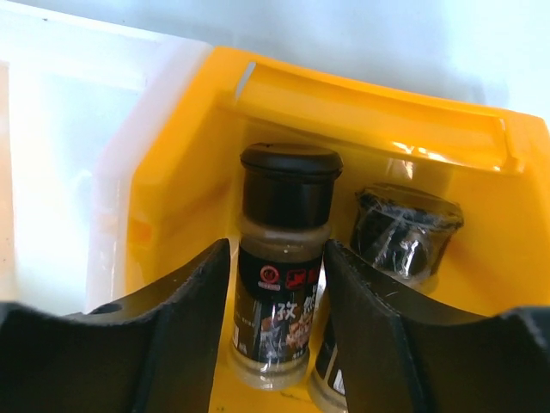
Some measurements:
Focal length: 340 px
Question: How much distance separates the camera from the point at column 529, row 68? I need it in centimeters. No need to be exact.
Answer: 14 centimeters.

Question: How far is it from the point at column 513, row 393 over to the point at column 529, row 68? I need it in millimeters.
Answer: 154 millimeters.

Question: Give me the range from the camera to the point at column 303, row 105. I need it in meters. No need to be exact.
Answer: 0.12 meters.

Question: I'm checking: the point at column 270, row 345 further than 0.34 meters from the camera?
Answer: Nope.

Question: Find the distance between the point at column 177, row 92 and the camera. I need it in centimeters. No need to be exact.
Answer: 12 centimeters.

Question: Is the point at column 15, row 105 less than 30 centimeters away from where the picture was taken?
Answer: Yep.

